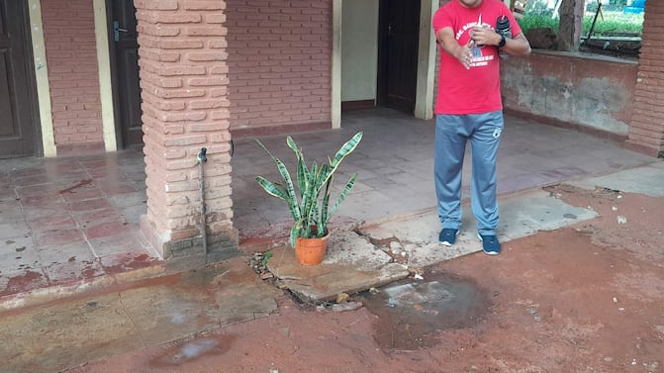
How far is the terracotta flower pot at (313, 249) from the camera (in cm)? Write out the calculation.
Edges: (294, 250), (326, 250)
Actual size ≈ 20.3 cm
Apparent size = 326 - 294 = 32 px
Focal length ≈ 610 px
Depth = focal length * actual size / apparent size = 610 * 20.3 / 32 = 387.0 cm
